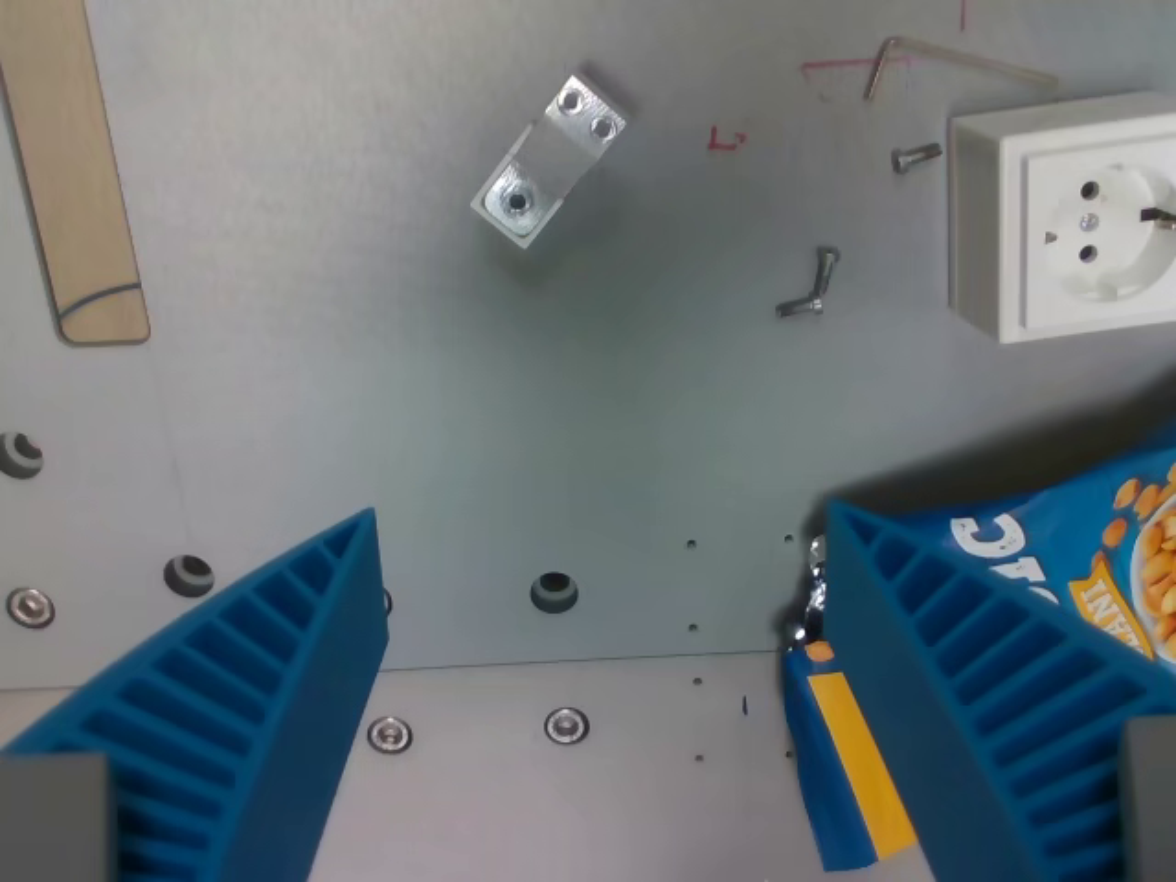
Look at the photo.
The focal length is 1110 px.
Operator: Checking: how far is the short screw from my camera right now? Answer in cm. Digits only.
Robot: 32.6
Operator: Let me know the depth of the thin metal hex key. Answer in cm. Digits only.
Robot: 31.6
Operator: Jaw opening for the small aluminium block? Answer in cm. Digits only.
Robot: 2.0
